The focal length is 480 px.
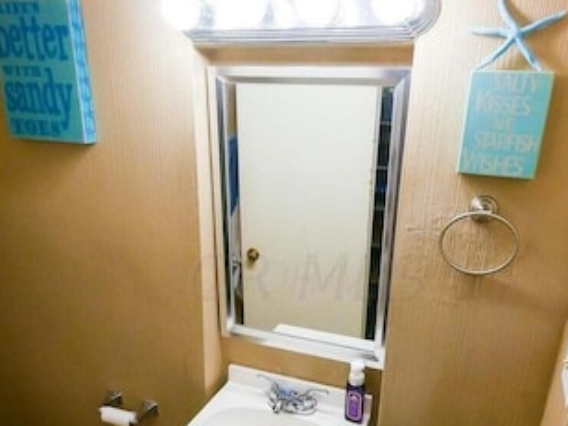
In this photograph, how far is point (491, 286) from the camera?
1.07m

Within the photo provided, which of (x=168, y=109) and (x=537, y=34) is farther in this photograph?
(x=168, y=109)

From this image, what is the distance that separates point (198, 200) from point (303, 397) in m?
0.64

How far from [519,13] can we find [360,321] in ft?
2.68

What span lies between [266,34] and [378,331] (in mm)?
799

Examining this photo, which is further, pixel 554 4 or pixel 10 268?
pixel 10 268

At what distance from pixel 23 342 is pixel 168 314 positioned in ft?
2.26

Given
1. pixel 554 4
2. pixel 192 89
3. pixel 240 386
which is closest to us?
pixel 554 4

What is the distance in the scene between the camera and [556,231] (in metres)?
0.99

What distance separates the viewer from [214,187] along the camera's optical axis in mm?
1362

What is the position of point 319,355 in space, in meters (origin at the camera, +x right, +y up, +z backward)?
(0.11, -0.42, -1.36)

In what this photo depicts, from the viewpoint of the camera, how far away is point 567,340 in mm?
980

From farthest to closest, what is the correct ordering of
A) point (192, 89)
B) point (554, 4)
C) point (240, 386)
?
point (240, 386) → point (192, 89) → point (554, 4)

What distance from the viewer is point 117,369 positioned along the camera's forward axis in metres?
1.60

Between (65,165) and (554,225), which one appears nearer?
(554,225)

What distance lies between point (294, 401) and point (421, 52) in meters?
0.97

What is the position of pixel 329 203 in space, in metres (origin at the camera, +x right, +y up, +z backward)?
(0.13, 0.02, -1.31)

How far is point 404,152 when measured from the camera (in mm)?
1115

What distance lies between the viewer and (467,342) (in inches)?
44.1

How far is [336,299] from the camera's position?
1.36 meters

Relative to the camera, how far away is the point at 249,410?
1.37m

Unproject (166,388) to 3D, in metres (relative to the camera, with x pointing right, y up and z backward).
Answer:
(-0.38, -0.58, -1.52)

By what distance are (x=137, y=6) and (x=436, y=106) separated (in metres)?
0.76
